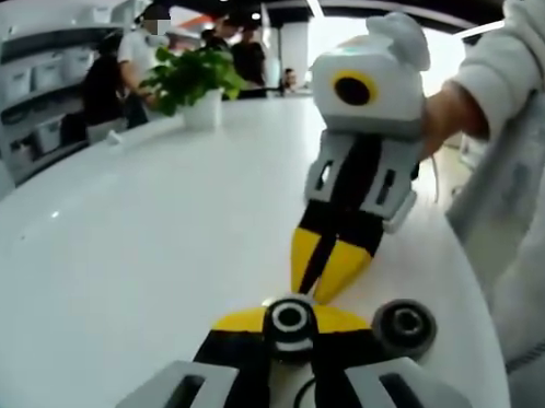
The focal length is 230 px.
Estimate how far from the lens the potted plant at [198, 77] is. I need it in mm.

about 603mm

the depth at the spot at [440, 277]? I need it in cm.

about 14.7cm

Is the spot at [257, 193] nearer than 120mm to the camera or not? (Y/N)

N

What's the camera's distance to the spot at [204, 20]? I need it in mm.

about 2993mm

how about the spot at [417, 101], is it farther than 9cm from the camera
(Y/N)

Y

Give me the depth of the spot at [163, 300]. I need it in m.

about 0.151m

